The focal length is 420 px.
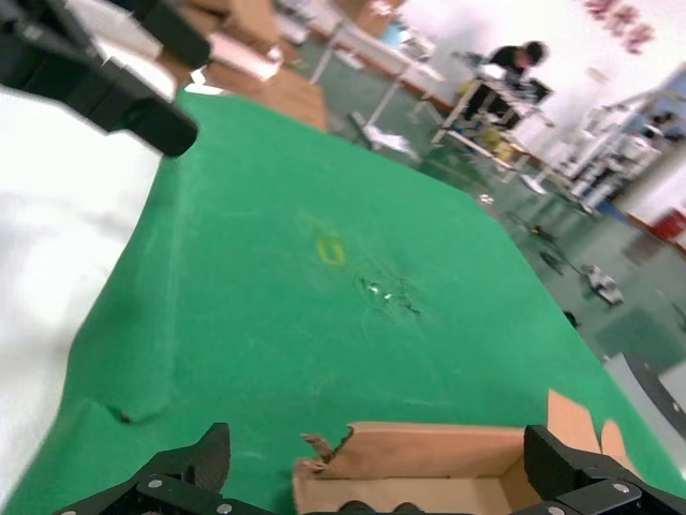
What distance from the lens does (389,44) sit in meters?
2.696

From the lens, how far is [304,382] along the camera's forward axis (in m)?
0.316

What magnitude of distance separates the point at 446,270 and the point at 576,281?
11.097 ft

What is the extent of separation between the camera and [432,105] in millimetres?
4947

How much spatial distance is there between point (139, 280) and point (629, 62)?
6086mm

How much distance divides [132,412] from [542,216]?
4.792 meters

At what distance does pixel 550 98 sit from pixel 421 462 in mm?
5618

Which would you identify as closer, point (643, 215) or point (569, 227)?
point (569, 227)

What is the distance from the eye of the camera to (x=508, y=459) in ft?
1.075

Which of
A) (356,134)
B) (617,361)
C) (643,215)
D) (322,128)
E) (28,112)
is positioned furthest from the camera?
(643,215)

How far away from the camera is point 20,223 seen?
28.9 centimetres

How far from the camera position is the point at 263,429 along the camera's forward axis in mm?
271

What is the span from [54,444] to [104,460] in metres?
0.027

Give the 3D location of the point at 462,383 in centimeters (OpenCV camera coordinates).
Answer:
(11.6, 12.2, 41.4)

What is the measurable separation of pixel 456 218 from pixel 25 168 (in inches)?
23.46

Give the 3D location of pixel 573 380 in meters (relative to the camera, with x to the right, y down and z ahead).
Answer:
(0.293, 0.154, 0.534)

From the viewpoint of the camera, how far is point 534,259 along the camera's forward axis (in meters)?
3.342

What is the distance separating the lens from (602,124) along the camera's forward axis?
5.200m

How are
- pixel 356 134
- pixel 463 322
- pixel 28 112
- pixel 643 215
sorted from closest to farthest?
pixel 28 112, pixel 463 322, pixel 356 134, pixel 643 215

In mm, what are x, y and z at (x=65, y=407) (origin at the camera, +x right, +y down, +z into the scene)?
(-146, 77, 217)

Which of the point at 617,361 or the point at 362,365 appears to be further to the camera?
the point at 617,361

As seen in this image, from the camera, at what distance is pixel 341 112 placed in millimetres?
3555
